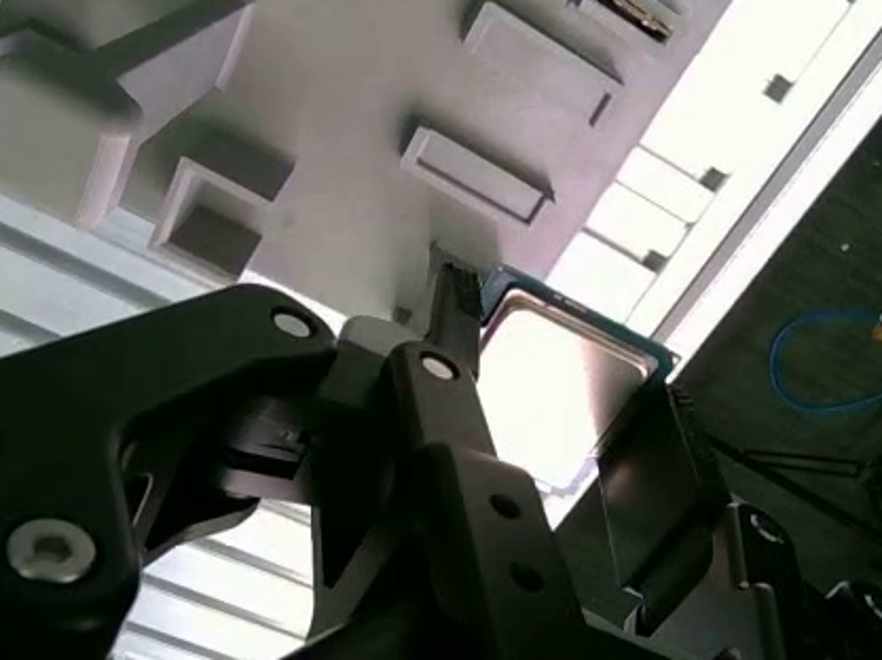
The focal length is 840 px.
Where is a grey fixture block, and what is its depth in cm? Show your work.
Location: (504, 41)
Endpoints: (473, 21), (606, 105)
Span in pixels = sqrt((606 - 473)^2 + (105 - 21)^2) = 157 px
Actual span: about 5.4 cm
Depth = focal length * actual span / span in pixels = 840 * 5.4 / 157 = 28.9 cm
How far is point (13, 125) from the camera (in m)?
0.173
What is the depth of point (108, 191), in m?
0.185
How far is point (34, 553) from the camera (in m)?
0.065
